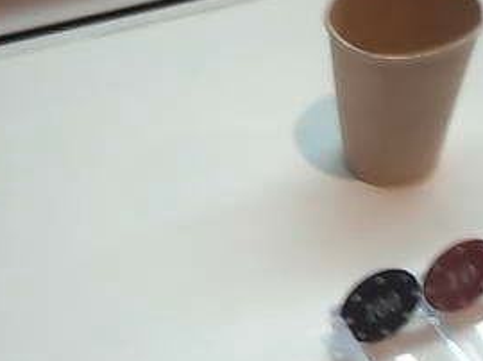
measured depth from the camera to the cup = 37 cm
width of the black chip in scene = 4 cm
